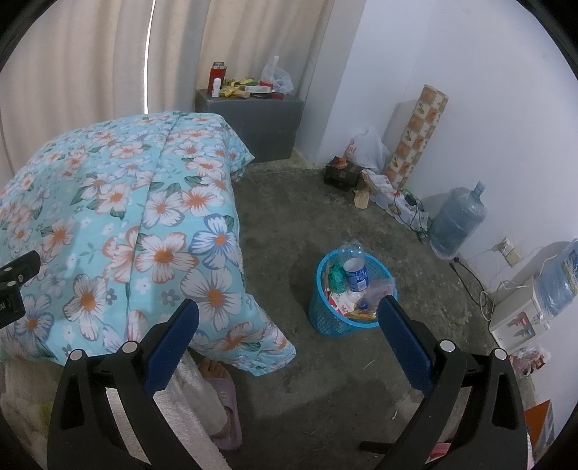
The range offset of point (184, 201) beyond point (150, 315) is 11 centimetres.
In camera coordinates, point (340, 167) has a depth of 123 centimetres.
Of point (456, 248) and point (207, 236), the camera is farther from point (456, 248).
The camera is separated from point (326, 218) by 109 centimetres.
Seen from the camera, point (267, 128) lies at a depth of 114 centimetres.
